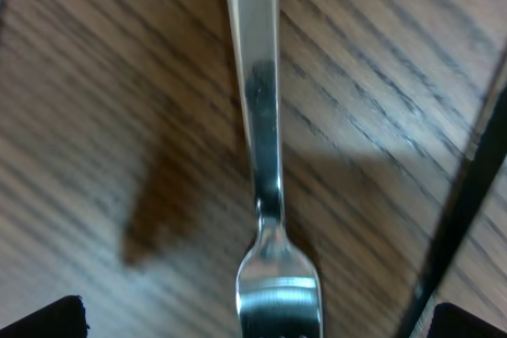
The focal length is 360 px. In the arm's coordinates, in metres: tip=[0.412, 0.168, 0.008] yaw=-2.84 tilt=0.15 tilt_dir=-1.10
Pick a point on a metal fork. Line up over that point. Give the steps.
Metal fork: pixel (278, 292)
Going straight down, the gripper lands at: (257, 287)
Error right in the image ≈ 0.006 m
Error up in the image ≈ -0.002 m
Image right, in the arm's axes = (cos(yaw), sin(yaw)) = (cos(-2.84), sin(-2.84)) = (-0.955, -0.297)
Image up, in the arm's axes = (-sin(yaw), cos(yaw)) = (0.297, -0.955)
Move = error right × image right + error up × image up = 0.006 × (-0.955, -0.297) + (-0.002) × (0.297, -0.955) = (-0.006, 0.000) m
New position = tip + move = (0.412, 0.168) + (-0.006, 0.000) = (0.406, 0.168) m
Length of the move = √((-0.006)² + 0.000²) = 0.006 m
Already lined up (within 0.02 m)? 0.006 < 0.02, so yes
